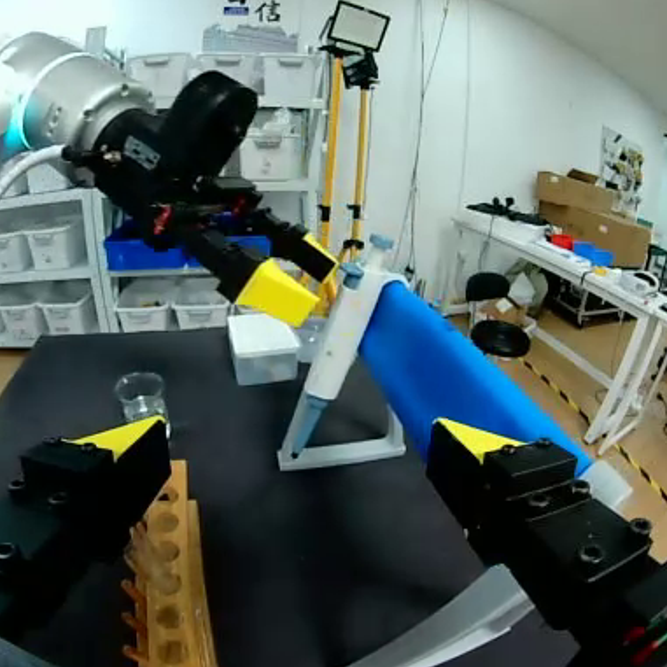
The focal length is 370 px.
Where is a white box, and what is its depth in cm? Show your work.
Pixel: (265, 344)
Edge pixels: (232, 351), (298, 344)
Size in pixels = √((298 - 232)² + (351 - 344)²) = 66 px
Actual size ≈ 10.5 cm
Distance = focal length × actual size / size in pixels = 370 × 10.5 / 66 = 58.9 cm
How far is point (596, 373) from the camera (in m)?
1.579
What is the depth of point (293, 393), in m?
0.570
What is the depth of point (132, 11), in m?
1.628
